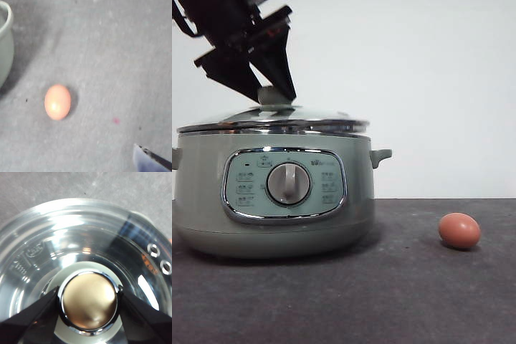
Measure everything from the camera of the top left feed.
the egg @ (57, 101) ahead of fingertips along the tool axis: 23.0 centimetres.
